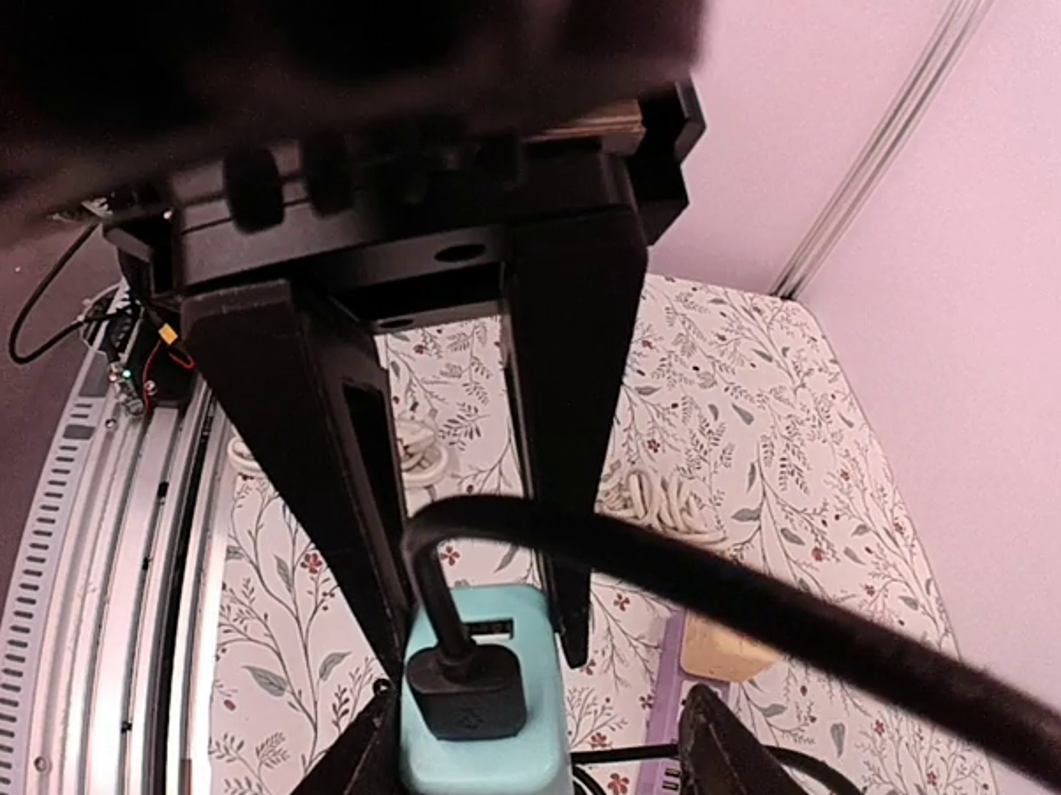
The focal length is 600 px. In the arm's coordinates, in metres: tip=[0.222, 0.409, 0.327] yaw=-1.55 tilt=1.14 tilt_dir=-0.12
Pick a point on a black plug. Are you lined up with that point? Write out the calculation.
Black plug: at (471, 698)
Spot straight below the gripper: (541, 713)
Offset right in the picture ≈ -0.016 m
Offset up in the picture ≈ -0.002 m
Picture right, in the arm's axes = (cos(yaw), sin(yaw)) = (cos(-1.55), sin(-1.55)) = (0.021, -1.000)
Picture up, in the arm's axes = (-sin(yaw), cos(yaw)) = (1.000, 0.021)
Move = offset right × picture right + offset up × picture up = -0.016 × (0.021, -1.000) + (-0.002) × (1.000, 0.021) = (-0.002, 0.016) m
Goal = tip + move = (0.222, 0.409) + (-0.002, 0.016) = (0.220, 0.425) m
Distance to move = √((-0.002)² + 0.016²) = 0.016 m
Lined up (within 0.02 m)? 0.016 < 0.02, so yes
